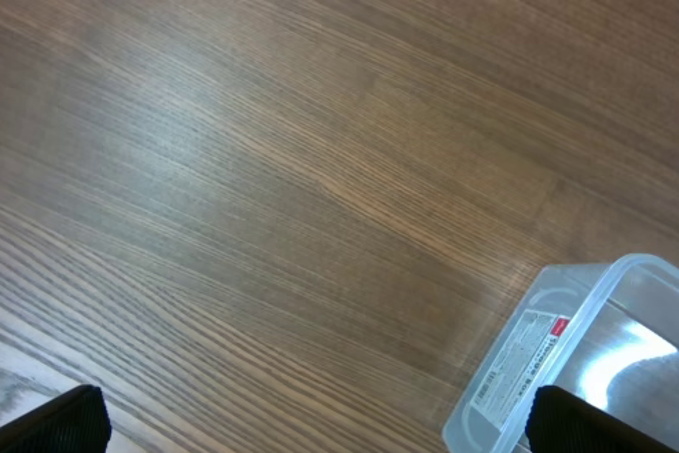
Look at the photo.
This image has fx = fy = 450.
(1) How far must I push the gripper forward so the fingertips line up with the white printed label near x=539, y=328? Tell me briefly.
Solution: Still 0.17 m.
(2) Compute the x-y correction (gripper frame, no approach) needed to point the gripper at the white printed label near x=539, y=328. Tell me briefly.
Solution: You'd move 0.14 m to the right and 0.10 m down.
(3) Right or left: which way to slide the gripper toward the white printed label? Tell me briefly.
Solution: Confirmed: right.
